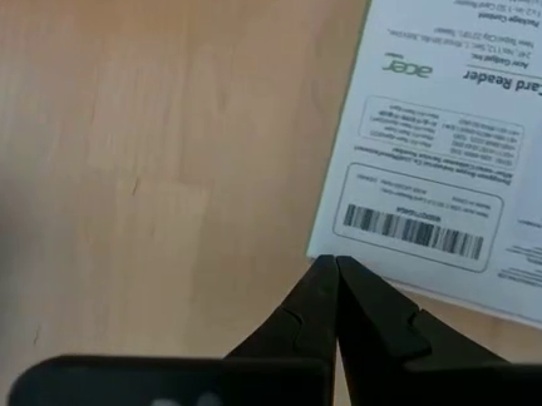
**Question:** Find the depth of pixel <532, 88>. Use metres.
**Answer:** 0.099 m

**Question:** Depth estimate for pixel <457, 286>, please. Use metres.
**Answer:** 0.100 m

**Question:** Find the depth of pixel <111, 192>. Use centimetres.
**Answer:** 14.0 cm

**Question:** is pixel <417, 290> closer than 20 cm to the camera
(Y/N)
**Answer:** Y

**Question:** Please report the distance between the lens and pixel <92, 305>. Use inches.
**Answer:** 5.6 in

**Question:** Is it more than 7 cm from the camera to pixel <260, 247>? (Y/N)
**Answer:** Y

